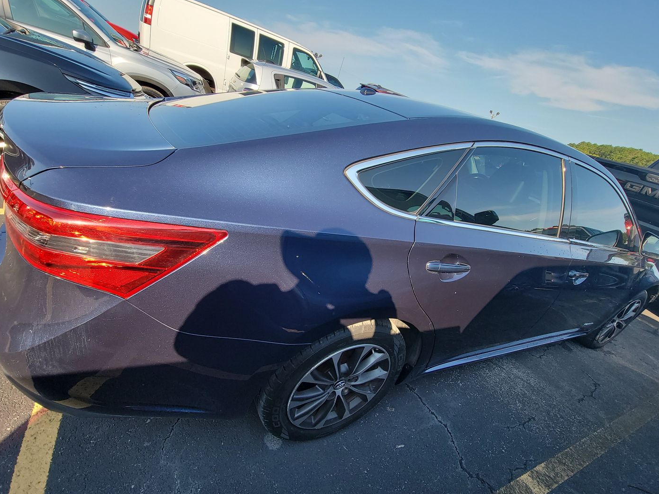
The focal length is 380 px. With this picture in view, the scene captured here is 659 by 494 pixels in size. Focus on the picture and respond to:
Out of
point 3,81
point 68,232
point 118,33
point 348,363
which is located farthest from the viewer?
point 118,33

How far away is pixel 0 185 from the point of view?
1.47 m

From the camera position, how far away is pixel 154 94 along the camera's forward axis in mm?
6123

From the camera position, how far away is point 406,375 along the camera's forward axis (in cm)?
220

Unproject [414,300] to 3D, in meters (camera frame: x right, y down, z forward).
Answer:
(0.40, 0.25, 1.77)

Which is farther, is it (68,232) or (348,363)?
(348,363)

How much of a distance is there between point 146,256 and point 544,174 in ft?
7.45

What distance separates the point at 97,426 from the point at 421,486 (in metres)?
1.64

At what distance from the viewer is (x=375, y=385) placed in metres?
2.05

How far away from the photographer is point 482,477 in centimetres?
207

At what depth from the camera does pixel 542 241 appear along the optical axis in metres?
2.29

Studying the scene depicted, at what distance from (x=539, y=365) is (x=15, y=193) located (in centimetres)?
364

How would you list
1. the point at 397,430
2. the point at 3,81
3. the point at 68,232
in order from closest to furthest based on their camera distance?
the point at 68,232, the point at 397,430, the point at 3,81

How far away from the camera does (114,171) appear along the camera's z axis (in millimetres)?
1276

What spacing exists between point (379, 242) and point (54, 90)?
135 inches

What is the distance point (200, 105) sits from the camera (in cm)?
210

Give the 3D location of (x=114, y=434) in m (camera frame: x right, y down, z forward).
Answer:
(-1.03, 0.90, 1.79)

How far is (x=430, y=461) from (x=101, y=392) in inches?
66.6

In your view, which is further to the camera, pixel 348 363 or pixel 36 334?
pixel 348 363

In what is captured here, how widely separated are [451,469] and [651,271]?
2.77m

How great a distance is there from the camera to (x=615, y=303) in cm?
318

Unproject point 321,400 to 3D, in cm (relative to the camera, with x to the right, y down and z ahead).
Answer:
(-4, 77, 188)

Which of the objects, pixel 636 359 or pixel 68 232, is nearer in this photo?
pixel 68 232
